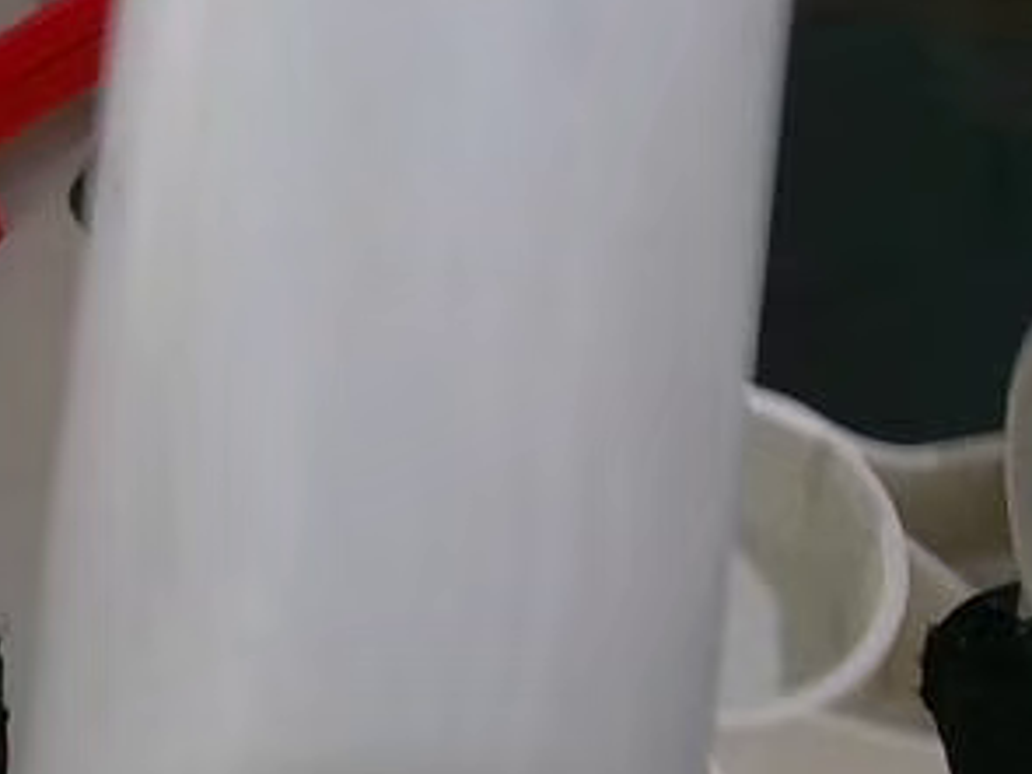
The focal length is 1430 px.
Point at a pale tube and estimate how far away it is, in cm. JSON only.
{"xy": [362, 740], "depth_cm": 7.6}
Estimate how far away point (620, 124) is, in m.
0.081
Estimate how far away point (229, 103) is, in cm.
8.2
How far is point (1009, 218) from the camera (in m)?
0.258
